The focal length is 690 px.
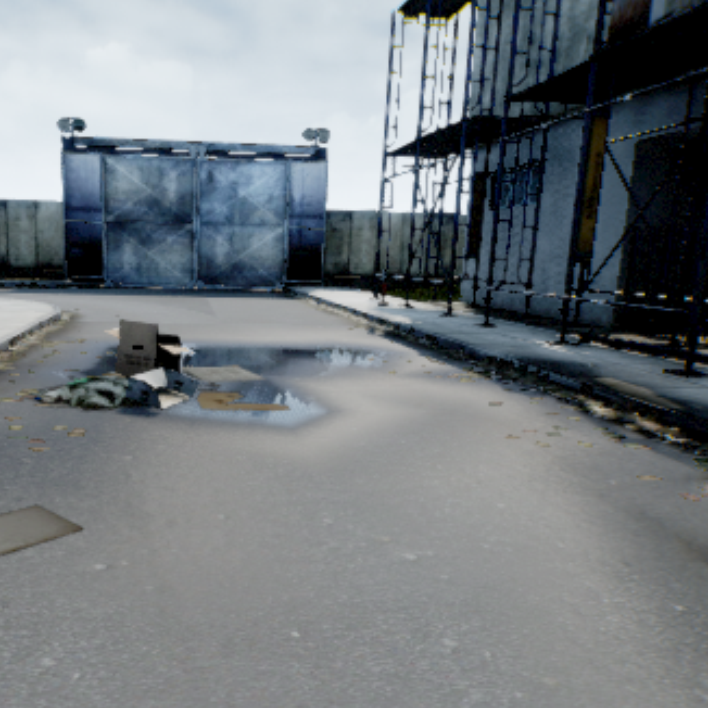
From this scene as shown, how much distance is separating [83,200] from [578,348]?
2359 centimetres

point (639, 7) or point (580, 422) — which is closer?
point (580, 422)

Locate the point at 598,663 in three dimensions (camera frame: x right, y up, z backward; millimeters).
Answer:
(993, -1300, -3053)

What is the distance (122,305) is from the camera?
66.1ft

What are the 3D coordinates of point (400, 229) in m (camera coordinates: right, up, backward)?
(1.88, 5.69, -33.23)

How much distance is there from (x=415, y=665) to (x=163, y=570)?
1385 millimetres

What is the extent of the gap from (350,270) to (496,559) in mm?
29314

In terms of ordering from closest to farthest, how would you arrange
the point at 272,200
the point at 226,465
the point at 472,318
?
1. the point at 226,465
2. the point at 472,318
3. the point at 272,200

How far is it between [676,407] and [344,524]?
4.81m

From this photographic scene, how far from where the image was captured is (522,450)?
21.1ft

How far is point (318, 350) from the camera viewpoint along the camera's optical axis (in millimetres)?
12203

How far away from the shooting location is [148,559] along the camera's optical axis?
3577 mm

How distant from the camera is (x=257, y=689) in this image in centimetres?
258

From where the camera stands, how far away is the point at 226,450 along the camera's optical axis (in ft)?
18.8

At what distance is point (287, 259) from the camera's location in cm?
3173

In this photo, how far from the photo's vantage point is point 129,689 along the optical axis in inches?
97.4

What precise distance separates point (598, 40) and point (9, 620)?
1249 cm

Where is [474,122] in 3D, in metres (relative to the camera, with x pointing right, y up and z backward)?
(2.76, 5.60, -18.06)

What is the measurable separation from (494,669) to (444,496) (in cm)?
213

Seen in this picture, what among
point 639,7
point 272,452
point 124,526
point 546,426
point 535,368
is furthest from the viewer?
point 639,7

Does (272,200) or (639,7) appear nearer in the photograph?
(639,7)

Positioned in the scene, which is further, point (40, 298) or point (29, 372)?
point (40, 298)

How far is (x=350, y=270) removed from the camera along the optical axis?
32886 millimetres
